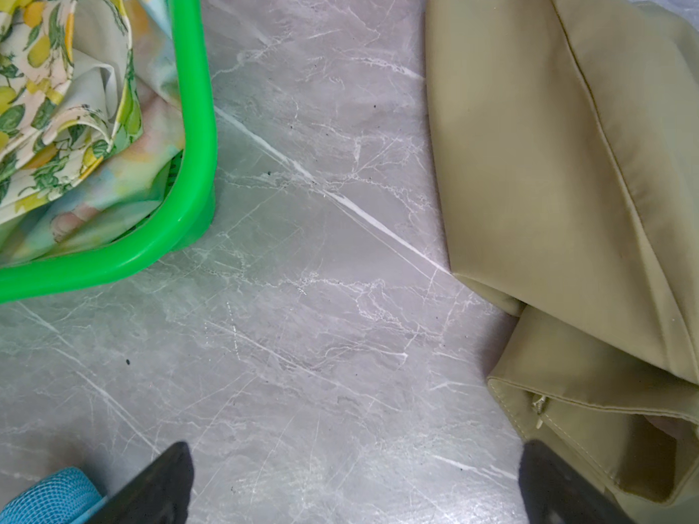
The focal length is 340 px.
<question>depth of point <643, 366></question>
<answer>18.6 cm</answer>
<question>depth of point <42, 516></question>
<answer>19.4 cm</answer>
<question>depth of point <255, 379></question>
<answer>24.5 cm</answer>
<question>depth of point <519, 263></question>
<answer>22.5 cm</answer>
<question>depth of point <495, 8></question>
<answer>28.0 cm</answer>
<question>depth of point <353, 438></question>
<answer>23.7 cm</answer>
